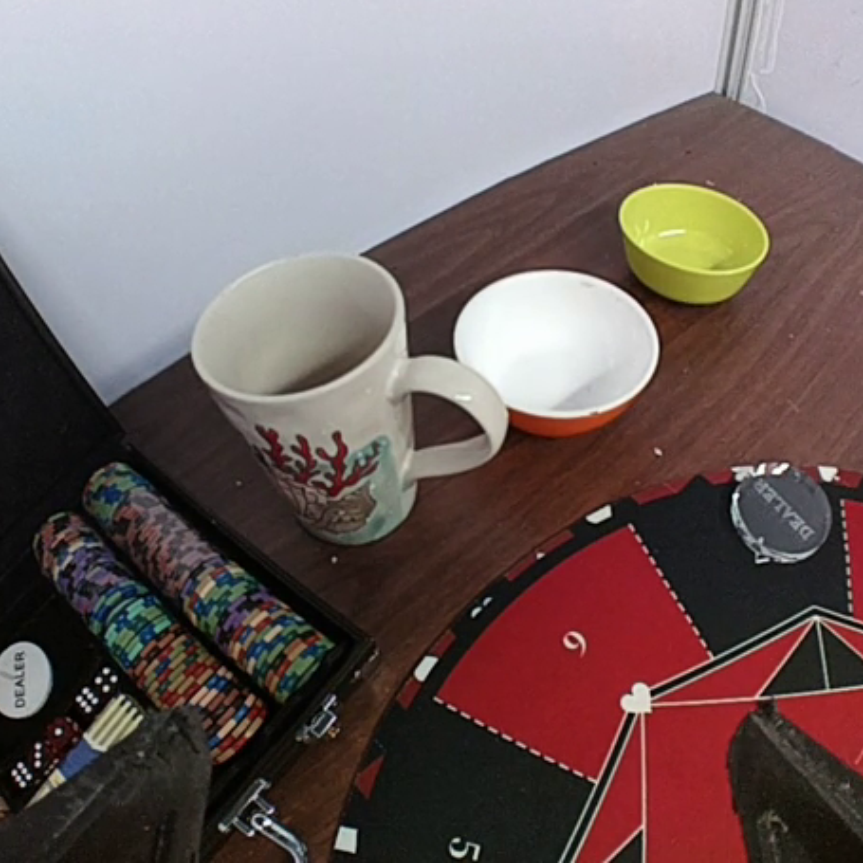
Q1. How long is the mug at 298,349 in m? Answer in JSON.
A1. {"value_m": 0.130}

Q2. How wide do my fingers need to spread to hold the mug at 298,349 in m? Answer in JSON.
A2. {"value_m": 0.081}

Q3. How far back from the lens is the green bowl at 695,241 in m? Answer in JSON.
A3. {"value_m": 0.475}

